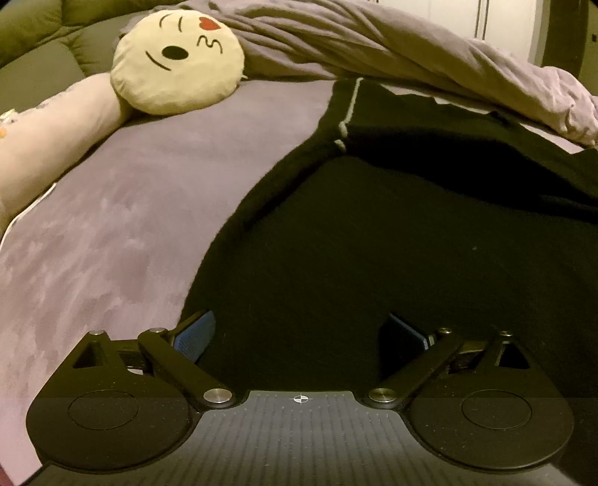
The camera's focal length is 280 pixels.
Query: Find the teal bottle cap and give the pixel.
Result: no teal bottle cap in view
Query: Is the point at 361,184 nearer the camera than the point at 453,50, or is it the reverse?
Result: the point at 361,184
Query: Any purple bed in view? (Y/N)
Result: Y
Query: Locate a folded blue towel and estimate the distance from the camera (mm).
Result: not in the image
